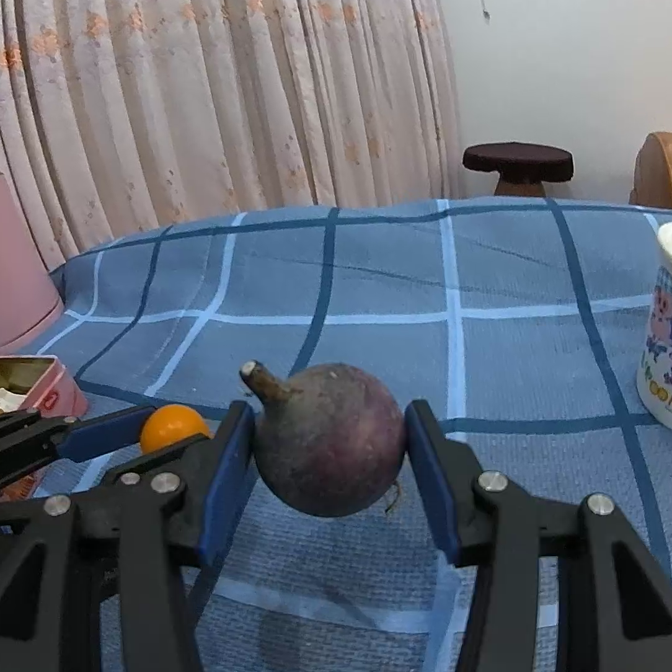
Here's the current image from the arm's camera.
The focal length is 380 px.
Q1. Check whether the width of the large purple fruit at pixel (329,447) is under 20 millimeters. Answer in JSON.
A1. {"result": false}

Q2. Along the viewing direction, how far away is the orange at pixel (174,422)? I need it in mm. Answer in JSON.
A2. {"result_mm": 162}

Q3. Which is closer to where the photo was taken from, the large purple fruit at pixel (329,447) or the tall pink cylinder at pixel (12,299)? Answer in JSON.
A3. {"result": "large purple fruit"}

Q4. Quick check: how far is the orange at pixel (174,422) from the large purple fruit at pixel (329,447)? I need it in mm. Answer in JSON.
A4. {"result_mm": 99}

